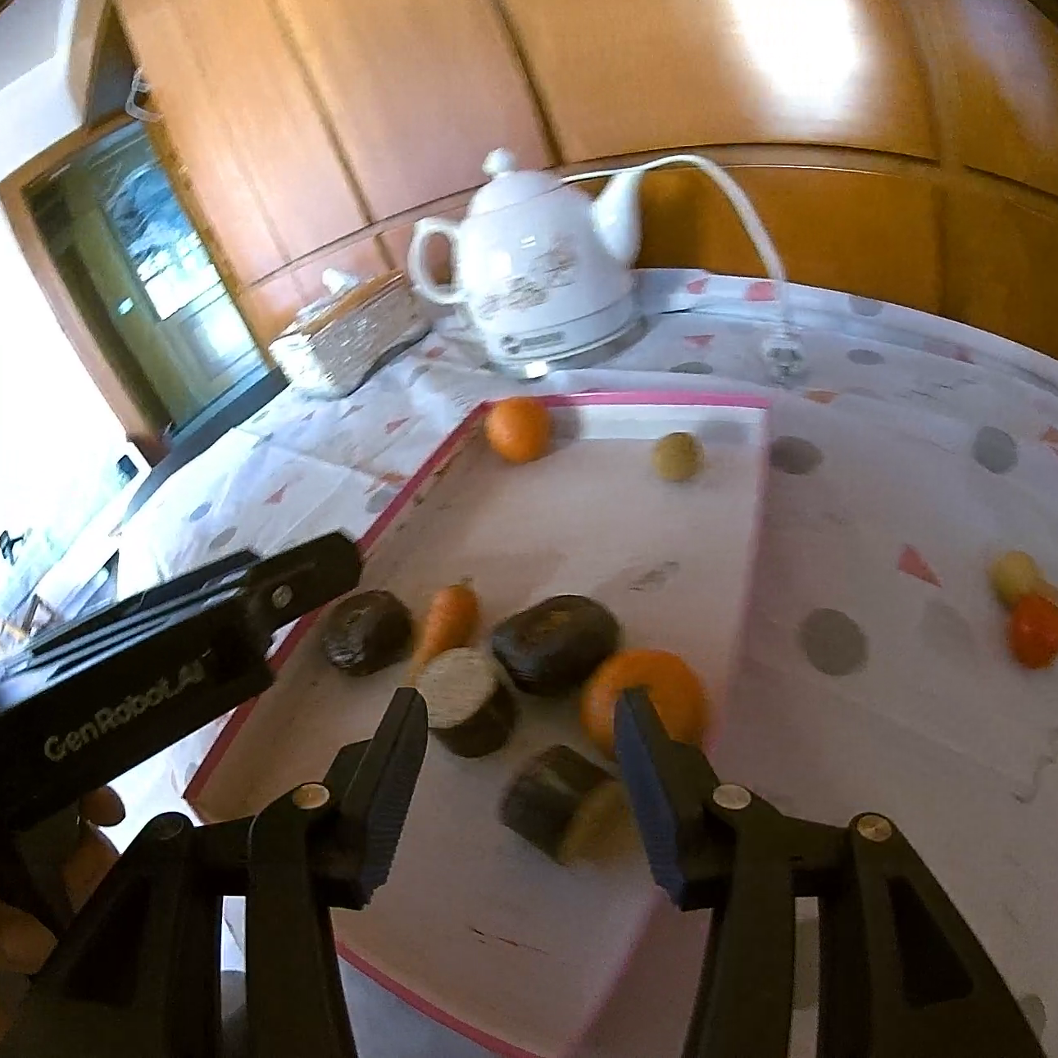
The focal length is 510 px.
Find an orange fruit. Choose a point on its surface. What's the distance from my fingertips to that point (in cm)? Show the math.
Where the fingertips would meet: pixel (521, 703), depth ~ 12.9 cm
Orange fruit: pixel (519, 427), depth ~ 28.9 cm
Ahead = object depth - fingertip depth = 28.9 - 12.9 = 16.0 cm
Right of the fingertips ~ 0.0 cm
Down from the fingertips ~ -11.7 cm
Total distance = sqrt(ahead**2 + right**2 + down**2) = sqrt(16.0**2 + 0.0**2 + (-11.7)**2) = 19.8 cm
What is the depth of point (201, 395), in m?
3.293
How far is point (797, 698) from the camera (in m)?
0.159
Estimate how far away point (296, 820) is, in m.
0.066
